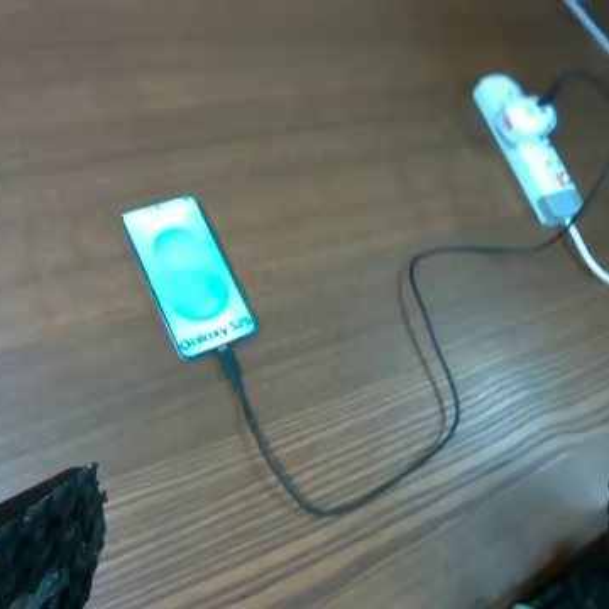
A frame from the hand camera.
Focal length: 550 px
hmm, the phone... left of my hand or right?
left
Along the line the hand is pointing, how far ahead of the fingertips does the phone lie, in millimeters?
360
